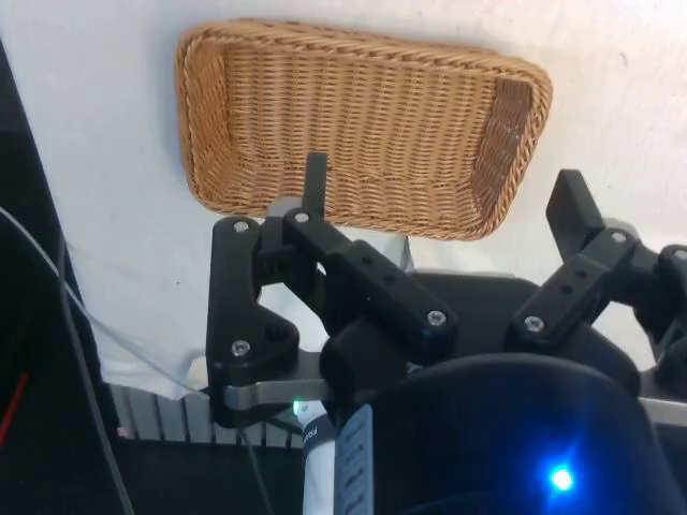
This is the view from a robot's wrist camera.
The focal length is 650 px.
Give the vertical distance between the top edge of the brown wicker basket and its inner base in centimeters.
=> roughly 5.6 cm
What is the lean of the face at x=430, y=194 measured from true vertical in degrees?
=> roughly 20°
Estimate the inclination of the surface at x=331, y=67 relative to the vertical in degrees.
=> roughly 88°
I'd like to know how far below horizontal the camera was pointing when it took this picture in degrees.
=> roughly 45°
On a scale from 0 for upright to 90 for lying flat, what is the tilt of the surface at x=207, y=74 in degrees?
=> roughly 19°
